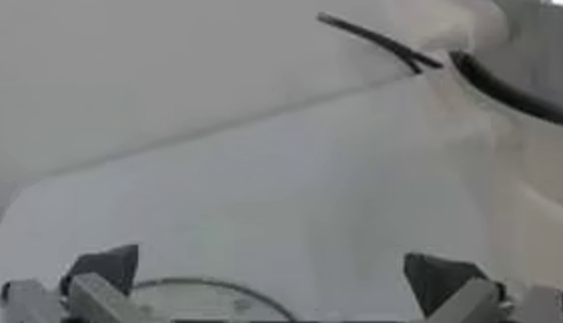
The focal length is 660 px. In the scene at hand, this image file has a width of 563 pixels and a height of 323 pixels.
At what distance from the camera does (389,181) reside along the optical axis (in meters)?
0.573

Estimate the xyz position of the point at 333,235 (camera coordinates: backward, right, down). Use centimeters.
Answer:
(-53.0, 4.0, 5.7)

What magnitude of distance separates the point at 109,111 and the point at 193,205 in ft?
0.539

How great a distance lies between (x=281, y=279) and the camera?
501mm

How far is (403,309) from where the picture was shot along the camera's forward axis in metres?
0.452

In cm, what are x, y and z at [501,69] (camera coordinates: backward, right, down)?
(-33.1, 10.9, -4.6)

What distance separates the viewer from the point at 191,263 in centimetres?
54.0

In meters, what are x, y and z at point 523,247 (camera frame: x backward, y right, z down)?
(-0.391, 0.138, 0.048)

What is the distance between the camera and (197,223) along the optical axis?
0.584 m

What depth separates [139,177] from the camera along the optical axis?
677mm

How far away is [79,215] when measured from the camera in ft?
2.097

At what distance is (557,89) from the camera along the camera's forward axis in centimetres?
30.2

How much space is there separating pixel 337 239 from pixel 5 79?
386 millimetres

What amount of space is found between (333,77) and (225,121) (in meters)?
0.127

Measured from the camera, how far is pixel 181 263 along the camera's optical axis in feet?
1.781

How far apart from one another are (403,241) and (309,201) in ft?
0.326

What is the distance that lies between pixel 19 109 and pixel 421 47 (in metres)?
0.502

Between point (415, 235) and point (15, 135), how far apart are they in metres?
0.437
